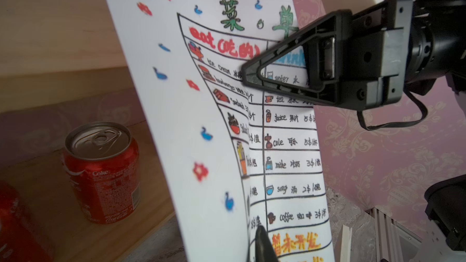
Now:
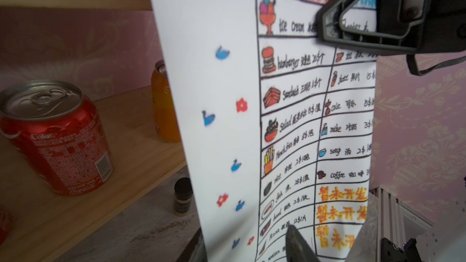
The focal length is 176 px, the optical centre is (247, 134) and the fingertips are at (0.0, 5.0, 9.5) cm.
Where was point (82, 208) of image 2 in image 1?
[115, 235]
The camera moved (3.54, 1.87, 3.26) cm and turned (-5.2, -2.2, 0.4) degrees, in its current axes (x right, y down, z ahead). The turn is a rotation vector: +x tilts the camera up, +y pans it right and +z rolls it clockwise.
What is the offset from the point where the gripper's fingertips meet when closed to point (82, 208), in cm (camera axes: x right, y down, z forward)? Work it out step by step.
Same point in image 1: (115, 235)
Lens distortion: small
With the camera's turn undone = (115, 235) rotated by (5.2, 2.2, -0.4) degrees = (131, 213)
Shift in x = 131 - 82 = 49 px
Pixels from centre = 131 - 247 = -116 px
Depth = (focal length × move right - pixels from centre × move ahead) / shift = (176 × 3.54 - (-116) × 3.26) / 49 = (623.04 - (-378.16)) / 49 = 1001.2 / 49 = 20.4 cm
Right of the camera ≈ -19.2 cm
Down from the camera ≈ 8.1 cm
From the fingertips = (right, down, depth) - fingertips = (-19.2, 8.1, 20.4) - (0.0, 5.0, 9.5) = (-19.2, 3.1, 10.9) cm
If I closed now, would that point be between the fingertips? no
